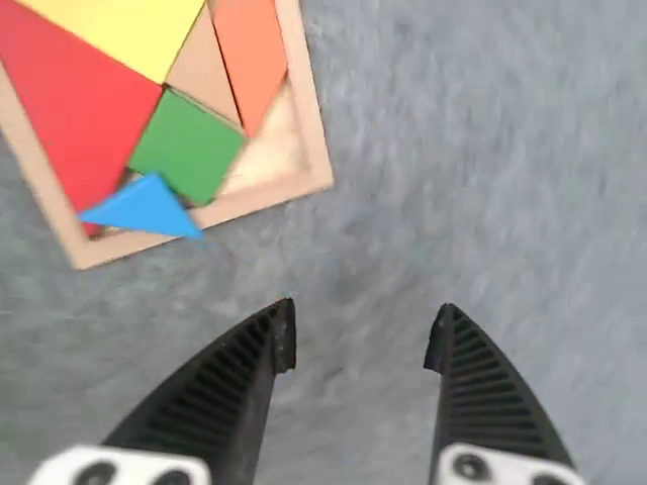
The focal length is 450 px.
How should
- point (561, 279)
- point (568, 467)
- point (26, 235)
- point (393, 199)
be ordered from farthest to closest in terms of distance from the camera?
point (561, 279)
point (393, 199)
point (26, 235)
point (568, 467)

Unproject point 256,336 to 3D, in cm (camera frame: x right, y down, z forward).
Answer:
(-1.9, 2.3, 11.3)

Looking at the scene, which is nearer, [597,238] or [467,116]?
[467,116]

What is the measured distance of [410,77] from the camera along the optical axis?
23.0 centimetres

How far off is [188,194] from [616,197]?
290 millimetres

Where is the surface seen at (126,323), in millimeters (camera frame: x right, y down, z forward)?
(-97, 38, 215)

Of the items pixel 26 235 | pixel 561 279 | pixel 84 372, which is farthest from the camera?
pixel 561 279

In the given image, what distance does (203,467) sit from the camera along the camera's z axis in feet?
0.236

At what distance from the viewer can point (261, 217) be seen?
224mm

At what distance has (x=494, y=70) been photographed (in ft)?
0.815

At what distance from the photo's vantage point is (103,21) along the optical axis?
0.165m

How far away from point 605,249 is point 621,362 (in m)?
0.124

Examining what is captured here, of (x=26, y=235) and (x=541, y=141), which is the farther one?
(x=541, y=141)

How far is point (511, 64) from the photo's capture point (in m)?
0.251

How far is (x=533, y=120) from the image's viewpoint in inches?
10.63

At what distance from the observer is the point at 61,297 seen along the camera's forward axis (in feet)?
0.658

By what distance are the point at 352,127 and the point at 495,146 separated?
9.3cm

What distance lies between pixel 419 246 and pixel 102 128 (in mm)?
172

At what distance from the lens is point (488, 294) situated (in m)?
0.303

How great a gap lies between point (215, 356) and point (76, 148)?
0.121 metres

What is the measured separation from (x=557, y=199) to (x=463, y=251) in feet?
0.250

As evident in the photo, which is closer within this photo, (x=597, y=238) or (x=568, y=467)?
(x=568, y=467)

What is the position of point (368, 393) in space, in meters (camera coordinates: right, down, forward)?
(0.022, 0.095, 0.288)
